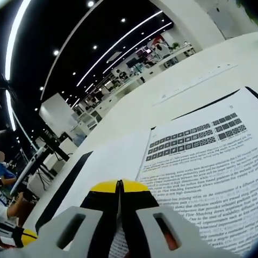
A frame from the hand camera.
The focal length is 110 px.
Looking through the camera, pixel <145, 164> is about 150 mm away.
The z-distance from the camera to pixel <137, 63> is 4934 mm.
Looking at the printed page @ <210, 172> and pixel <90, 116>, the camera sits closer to the printed page @ <210, 172>.
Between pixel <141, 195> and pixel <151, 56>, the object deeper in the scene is pixel <151, 56>.
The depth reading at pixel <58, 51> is 2043 mm.
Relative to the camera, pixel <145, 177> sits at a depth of 130 mm.
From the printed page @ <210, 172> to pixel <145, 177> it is 77 mm.
